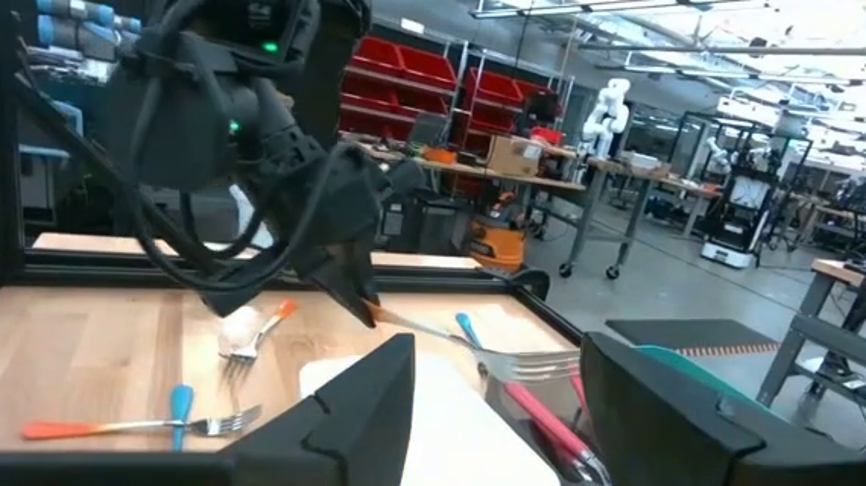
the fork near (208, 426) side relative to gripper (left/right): left
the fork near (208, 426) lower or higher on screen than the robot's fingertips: lower
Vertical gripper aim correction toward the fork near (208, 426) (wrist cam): down
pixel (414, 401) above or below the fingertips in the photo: below
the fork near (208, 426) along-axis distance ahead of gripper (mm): 251
